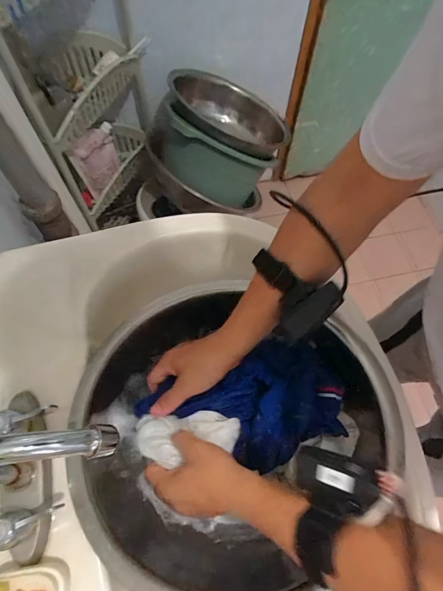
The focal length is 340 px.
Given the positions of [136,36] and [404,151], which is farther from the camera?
[136,36]

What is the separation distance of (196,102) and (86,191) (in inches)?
18.10

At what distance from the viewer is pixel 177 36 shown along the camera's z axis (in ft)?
3.895

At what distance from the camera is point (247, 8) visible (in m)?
1.250

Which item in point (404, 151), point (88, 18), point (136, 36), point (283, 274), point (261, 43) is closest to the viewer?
point (404, 151)

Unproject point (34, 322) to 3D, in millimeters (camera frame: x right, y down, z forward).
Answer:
(-256, 40, 460)

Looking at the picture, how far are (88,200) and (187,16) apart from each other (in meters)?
0.659

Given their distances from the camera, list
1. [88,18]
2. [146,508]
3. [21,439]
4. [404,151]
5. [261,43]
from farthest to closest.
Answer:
[261,43]
[88,18]
[146,508]
[404,151]
[21,439]

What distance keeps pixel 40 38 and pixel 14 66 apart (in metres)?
0.203

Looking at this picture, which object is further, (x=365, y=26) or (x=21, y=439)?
(x=365, y=26)

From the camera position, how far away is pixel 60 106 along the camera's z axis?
908 millimetres

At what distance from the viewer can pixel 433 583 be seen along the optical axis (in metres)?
0.195

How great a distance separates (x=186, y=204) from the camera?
1241 millimetres

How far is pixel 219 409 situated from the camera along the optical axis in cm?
41.9

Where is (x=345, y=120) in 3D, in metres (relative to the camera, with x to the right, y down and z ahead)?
(0.504, -0.702, 1.446)

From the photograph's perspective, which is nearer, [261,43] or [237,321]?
[237,321]

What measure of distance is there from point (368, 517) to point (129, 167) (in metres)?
1.300

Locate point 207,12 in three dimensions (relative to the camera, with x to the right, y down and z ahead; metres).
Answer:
(-0.046, -0.901, 1.187)

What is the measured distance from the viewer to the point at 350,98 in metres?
1.366

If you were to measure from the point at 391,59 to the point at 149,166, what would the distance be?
0.924 meters

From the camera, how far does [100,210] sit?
1189 mm

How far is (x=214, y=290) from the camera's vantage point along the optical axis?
0.493m
